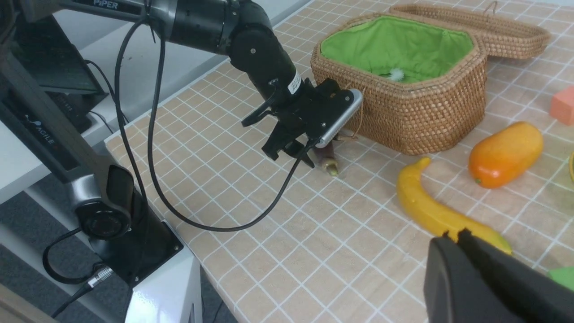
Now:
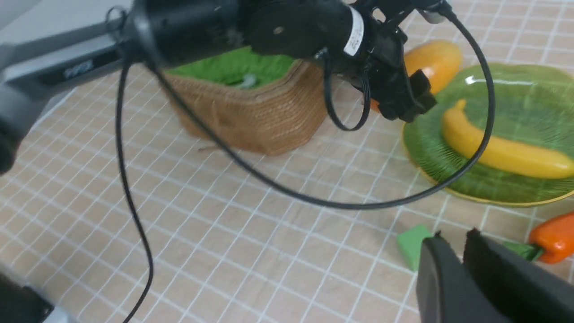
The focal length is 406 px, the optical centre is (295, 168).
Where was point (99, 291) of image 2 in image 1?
[226, 242]
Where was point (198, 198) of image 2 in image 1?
[326, 180]
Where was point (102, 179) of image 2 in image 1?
[240, 144]
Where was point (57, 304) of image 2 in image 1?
[186, 244]
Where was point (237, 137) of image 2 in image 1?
[377, 128]
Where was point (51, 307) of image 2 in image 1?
[181, 245]
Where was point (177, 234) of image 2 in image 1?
[302, 210]
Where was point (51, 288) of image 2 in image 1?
[184, 230]
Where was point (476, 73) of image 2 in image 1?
out of view
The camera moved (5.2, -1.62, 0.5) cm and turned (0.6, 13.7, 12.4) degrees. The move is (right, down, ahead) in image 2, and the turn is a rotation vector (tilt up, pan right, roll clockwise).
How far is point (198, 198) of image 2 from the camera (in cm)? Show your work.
In image 1: (326, 180)
Lens distortion: small
Without the rotation = (326, 180) rotated by (-0.6, -13.7, -12.4) degrees = (231, 188)
Parallax in x = 231 - 198 = 33 px
Pixels from centre = 231 - 295 = -64 px
Depth = (focal length × move right - pixels from centre × move ahead) / parallax = (406 × 5.2 - (-64) × 0.5) / 33 = (2111.2 - (-32)) / 33 = 2143.2 / 33 = 64.9 cm
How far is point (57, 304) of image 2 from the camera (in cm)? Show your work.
In image 1: (186, 244)
Lens distortion: small
Without the rotation = (186, 244) rotated by (-0.6, -13.7, -12.4) degrees = (95, 291)
Parallax in x = 95 - 57 = 38 px
Pixels from centre = 95 - 295 = -200 px
Depth = (focal length × move right - pixels from centre × move ahead) / parallax = (406 × 5.2 - (-200) × 0.5) / 38 = (2111.2 - (-100)) / 38 = 2211.2 / 38 = 58.2 cm
